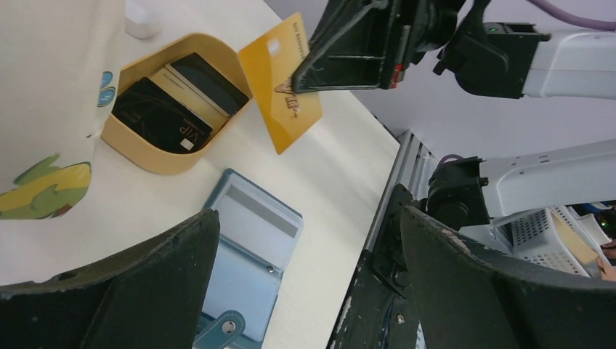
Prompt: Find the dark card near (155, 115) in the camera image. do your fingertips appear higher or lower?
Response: Lower

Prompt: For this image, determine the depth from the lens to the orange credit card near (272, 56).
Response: 19.5 cm

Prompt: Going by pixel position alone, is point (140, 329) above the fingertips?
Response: No

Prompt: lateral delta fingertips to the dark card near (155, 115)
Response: 15.0 cm to the left

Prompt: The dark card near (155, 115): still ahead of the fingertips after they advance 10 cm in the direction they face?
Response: Yes

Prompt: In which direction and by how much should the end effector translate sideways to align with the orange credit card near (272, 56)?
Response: 2.2 cm to the left

